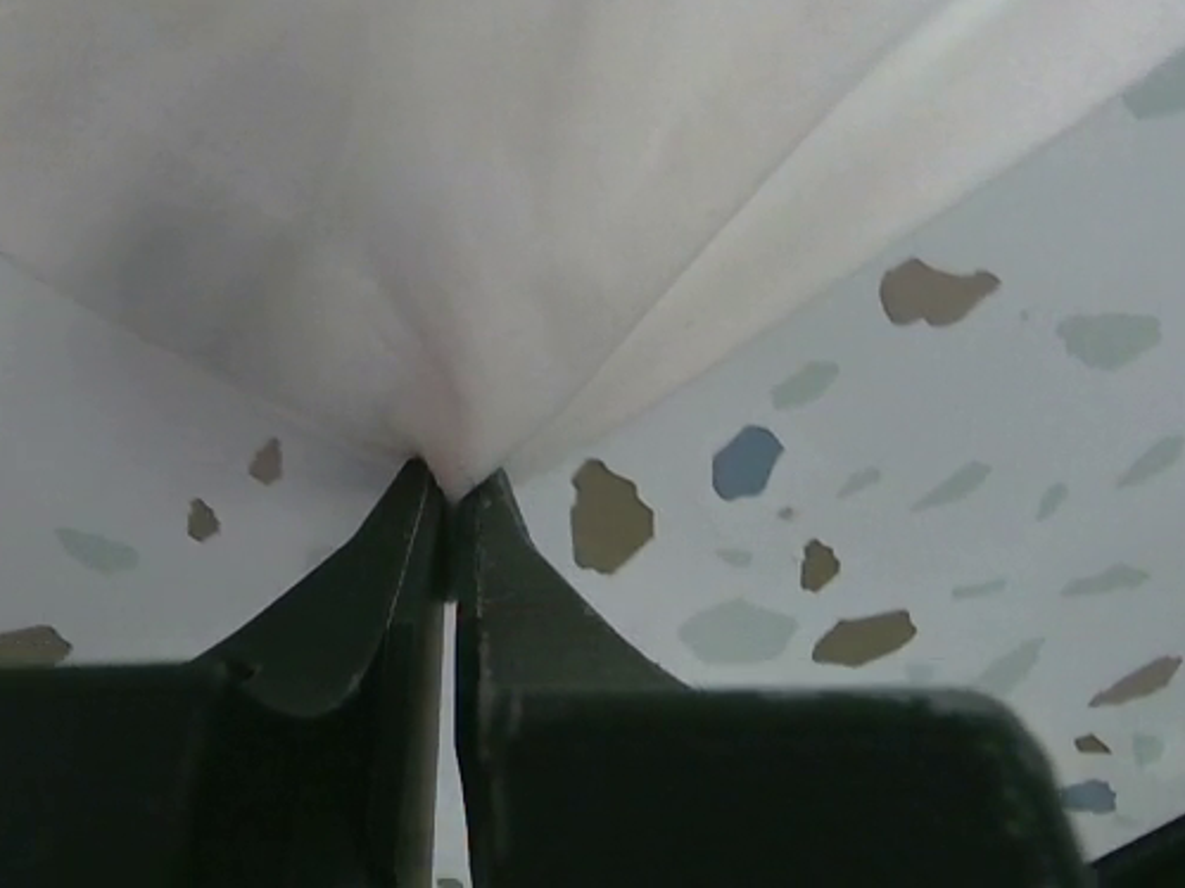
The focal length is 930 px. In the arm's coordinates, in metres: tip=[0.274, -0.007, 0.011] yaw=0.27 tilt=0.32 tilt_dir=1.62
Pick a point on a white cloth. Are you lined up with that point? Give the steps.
White cloth: at (447, 91)
Going straight down, the gripper lands at: (455, 467)
Offset right in the picture ≈ 0.000 m
Offset up in the picture ≈ 0.061 m
Picture right, in the arm's axes = (cos(yaw), sin(yaw)) = (cos(0.27), sin(0.27)) = (0.964, 0.267)
Picture up, in the arm's axes = (-sin(yaw), cos(yaw)) = (-0.267, 0.964)
Move = offset right * picture right + offset up * picture up = 0.000 * (0.964, 0.267) + 0.061 * (-0.267, 0.964) = (-0.016, 0.059) m
Target = tip + move = (0.274, -0.007) + (-0.016, 0.059) = (0.258, 0.052) m
Distance to move = sqrt((-0.016)^2 + 0.059^2) = 0.061 m
Lined up (within 0.02 m)? 0.061 >= 0.02, so no
